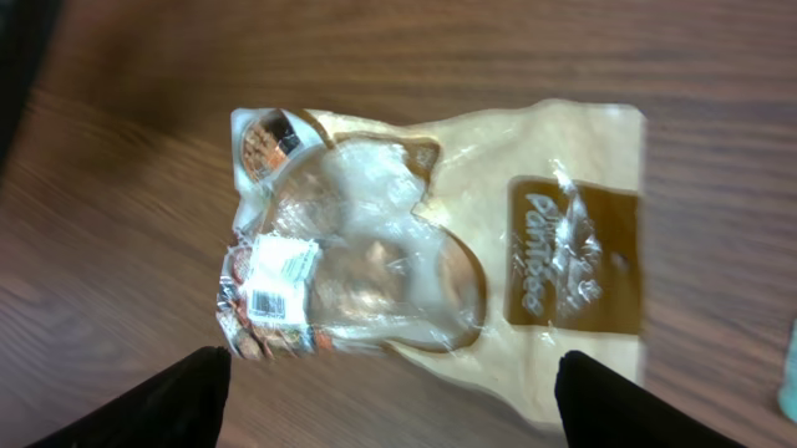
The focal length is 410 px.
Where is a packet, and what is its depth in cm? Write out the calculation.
Position in the image: (436, 243)
Endpoints: (226, 260), (638, 263)
Size in pixels = sqrt((638 - 226)**2 + (263 - 260)**2) = 412 px
Real size ~ 22.6 cm
Distance = focal length * real size / size in pixels = 410 * 22.6 / 412 = 22.5 cm
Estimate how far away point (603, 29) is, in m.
0.215
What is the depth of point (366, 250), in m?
0.231
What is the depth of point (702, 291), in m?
0.184
